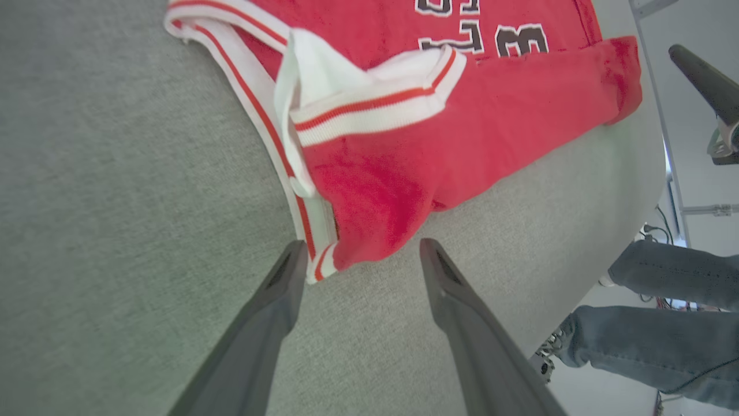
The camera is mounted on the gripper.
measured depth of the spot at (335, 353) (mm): 170
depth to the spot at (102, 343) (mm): 126
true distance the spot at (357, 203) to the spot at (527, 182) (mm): 196
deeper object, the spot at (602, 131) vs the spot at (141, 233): spot at (602, 131)
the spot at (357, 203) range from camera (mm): 147
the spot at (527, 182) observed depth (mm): 264
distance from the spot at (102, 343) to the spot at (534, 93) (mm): 357
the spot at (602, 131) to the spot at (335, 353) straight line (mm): 402
